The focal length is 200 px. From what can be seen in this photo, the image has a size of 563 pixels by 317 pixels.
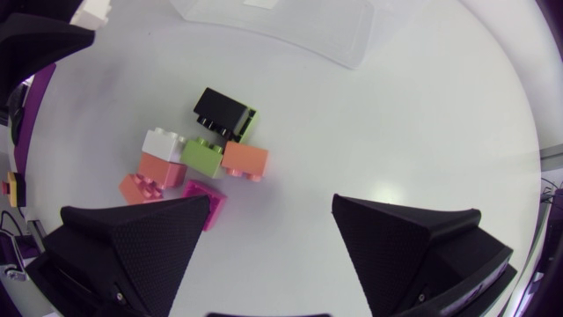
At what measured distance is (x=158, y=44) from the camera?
198 mm

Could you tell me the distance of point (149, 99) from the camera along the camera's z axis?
186 mm

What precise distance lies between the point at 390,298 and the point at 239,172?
12.3cm

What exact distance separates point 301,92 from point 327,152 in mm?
61

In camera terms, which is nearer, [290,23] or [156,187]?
[156,187]

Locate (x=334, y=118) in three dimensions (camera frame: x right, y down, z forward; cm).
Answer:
(5.6, -2.7, 17.6)

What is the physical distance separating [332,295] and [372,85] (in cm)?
21.3

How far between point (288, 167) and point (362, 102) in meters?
0.10

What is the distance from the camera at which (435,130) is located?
0.17 metres

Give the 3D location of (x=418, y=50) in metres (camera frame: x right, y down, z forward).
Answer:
(0.190, -0.128, 0.188)

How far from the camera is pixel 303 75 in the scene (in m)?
0.18

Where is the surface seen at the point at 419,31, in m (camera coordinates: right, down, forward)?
(0.211, -0.169, 0.194)

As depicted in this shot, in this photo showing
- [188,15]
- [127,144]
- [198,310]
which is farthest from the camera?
[188,15]

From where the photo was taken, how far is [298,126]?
0.18 meters

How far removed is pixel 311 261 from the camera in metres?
0.16

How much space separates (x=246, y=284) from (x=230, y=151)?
12.6 cm

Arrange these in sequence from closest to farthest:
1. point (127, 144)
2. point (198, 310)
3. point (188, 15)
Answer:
point (198, 310)
point (127, 144)
point (188, 15)

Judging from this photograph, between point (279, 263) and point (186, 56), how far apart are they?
0.761 feet

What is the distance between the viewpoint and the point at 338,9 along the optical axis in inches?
7.79

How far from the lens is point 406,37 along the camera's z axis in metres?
0.19

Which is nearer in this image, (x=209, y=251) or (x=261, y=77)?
(x=209, y=251)

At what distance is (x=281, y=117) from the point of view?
17.7 cm

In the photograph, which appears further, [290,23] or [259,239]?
[290,23]
